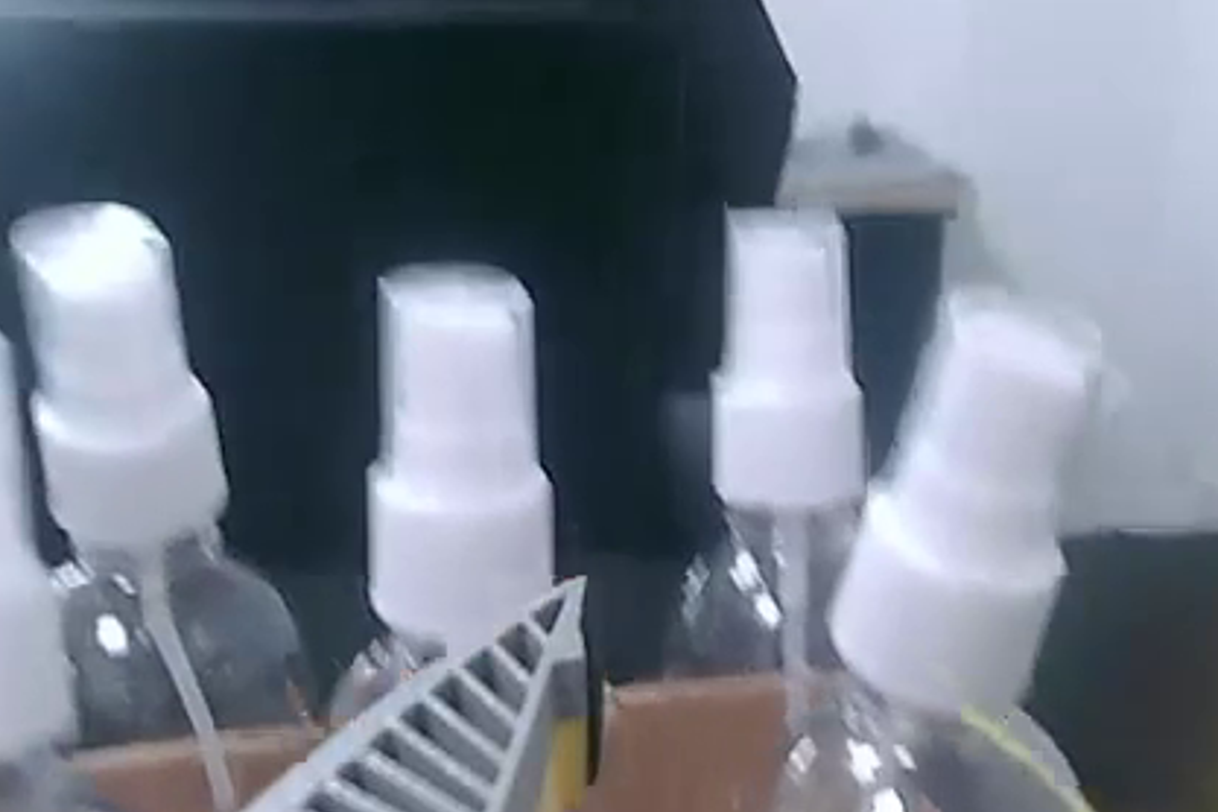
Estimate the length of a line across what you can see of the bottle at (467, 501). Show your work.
True span ≈ 2.3 cm
Edges: (368, 490), (551, 511)
Apparent span = √((551 - 368)² + (511 - 490)²) = 184 px
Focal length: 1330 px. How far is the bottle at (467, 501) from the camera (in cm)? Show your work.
Distance from the camera = focal length · true span / apparent span = 1330 · 2.3 / 184 = 16.6 cm
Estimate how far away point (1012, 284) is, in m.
1.766
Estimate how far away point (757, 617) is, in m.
0.208
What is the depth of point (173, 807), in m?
0.217
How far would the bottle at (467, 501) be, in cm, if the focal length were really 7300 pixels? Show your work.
Distance from the camera = focal length · true span / apparent span = 7300 · 2.3 / 184 = 91.2 cm
